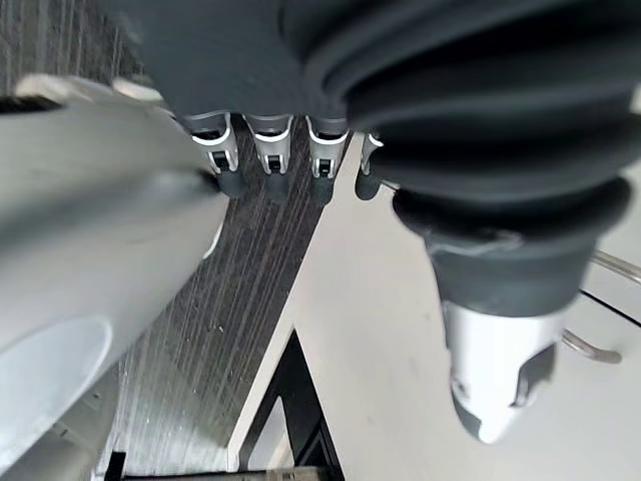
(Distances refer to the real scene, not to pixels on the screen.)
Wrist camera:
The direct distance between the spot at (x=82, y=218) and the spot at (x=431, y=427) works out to 38.9 centimetres.
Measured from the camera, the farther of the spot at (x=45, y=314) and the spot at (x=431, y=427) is the spot at (x=431, y=427).
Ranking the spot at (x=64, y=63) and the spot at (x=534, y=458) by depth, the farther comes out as the spot at (x=64, y=63).
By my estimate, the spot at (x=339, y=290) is 63.6 centimetres from the camera.
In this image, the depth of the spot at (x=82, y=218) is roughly 9.0 centimetres.
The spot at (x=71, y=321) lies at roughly 8.7 centimetres from the camera.
